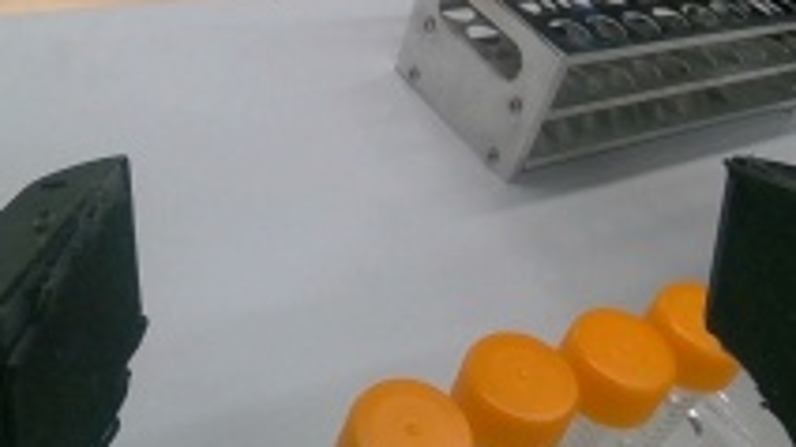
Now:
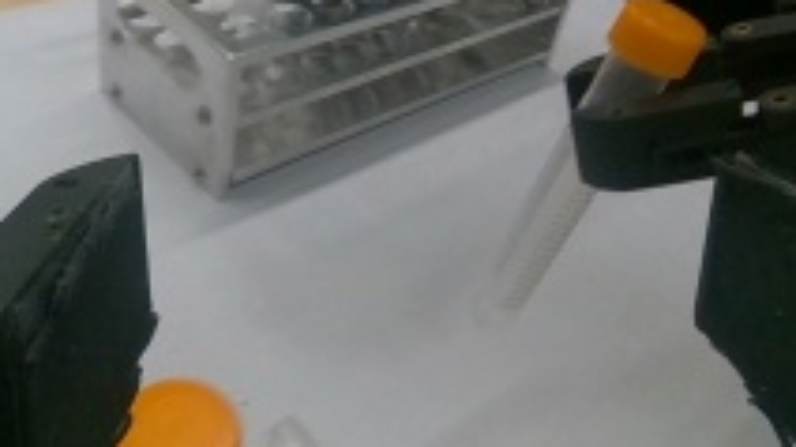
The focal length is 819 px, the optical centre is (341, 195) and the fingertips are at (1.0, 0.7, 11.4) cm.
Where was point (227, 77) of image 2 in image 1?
[554, 72]
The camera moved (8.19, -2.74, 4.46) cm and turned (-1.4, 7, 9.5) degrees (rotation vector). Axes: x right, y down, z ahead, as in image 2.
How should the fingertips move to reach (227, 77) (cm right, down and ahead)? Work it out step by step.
Same point in image 1: (554, 72)
Lens distortion: small
Without the rotation = (554, 72) rotated by (1.4, -7, -9.5) degrees = (427, 30)
Disparity in x = 427 - 227 = 200 px
Pixels from centre = 427 - 341 = 86 px
Depth = (focal length * move right - pixels from centre * move ahead) / disparity = (819 * 8.19 - 86 * 4.46) / 200 = (6707.61 - 383.56) / 200 = 6324.05 / 200 = 31.6 cm
Right of the camera = (x - centre x) * depth / focal length = (227 - 341) * 31.6 / 819 = -4.4 cm
Down from the camera = (y - centre y) * depth / focal length = (77 - 195) * 31.6 / 819 = -4.6 cm
Offset = (right, down, depth) - fingertips = (-4.4, -4.6, 31.6) - (1.0, 0.7, 11.4) = (-5.4, -5.3, 20.2) cm
Would the fingertips close on that exact spot? no
